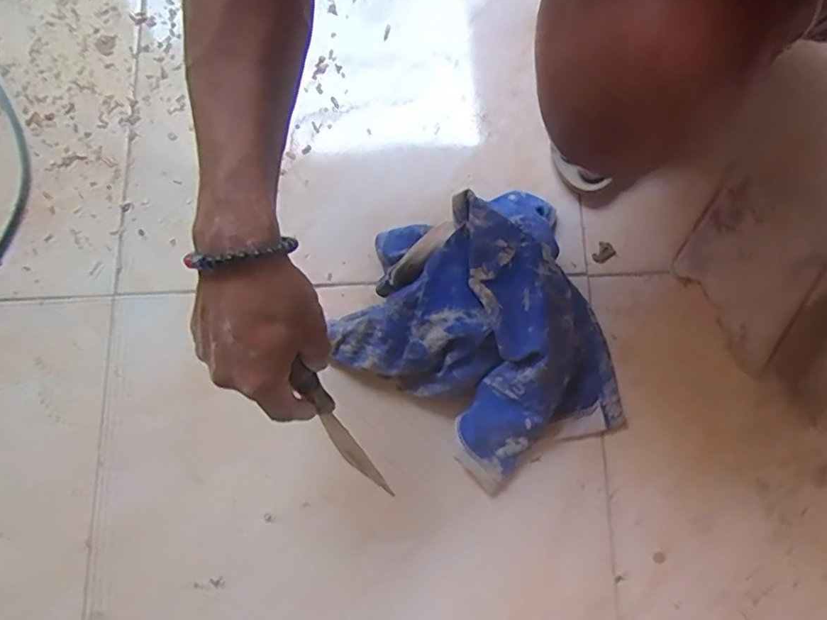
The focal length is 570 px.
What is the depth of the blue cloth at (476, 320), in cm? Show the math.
Endpoints: (385, 231), (502, 481)
True span: about 26.3 cm
Span in the image = sqrt((502 - 385)^2 + (481 - 231)^2) = 276 px
Distance from the camera = focal length * true span / span in the image = 570 * 26.3 / 276 = 54.3 cm
